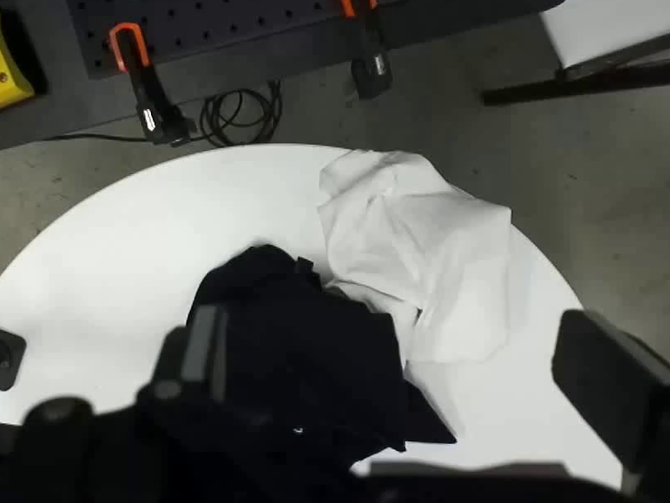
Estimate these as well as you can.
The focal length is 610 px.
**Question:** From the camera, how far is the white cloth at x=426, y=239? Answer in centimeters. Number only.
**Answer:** 70.3

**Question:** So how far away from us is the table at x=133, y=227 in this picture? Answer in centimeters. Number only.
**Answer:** 73.4

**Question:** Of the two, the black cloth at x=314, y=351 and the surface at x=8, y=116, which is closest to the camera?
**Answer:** surface at x=8, y=116

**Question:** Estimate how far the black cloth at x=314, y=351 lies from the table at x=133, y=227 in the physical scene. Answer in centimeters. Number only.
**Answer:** 27.3

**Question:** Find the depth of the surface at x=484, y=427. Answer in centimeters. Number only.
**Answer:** 83.1

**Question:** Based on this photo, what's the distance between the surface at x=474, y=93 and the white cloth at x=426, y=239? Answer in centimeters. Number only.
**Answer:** 94.0

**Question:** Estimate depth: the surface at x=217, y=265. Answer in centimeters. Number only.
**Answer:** 75.1

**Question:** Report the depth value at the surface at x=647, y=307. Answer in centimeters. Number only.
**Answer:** 168.2

